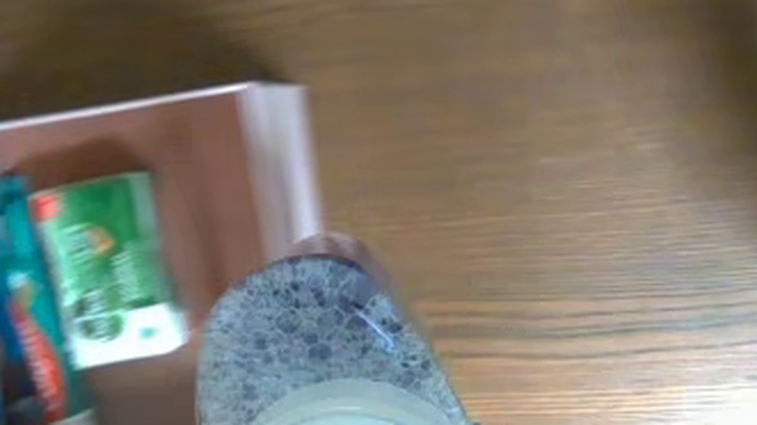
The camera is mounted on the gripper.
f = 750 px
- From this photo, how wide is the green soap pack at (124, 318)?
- roughly 5.3 cm
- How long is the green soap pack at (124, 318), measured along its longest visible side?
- roughly 8.5 cm
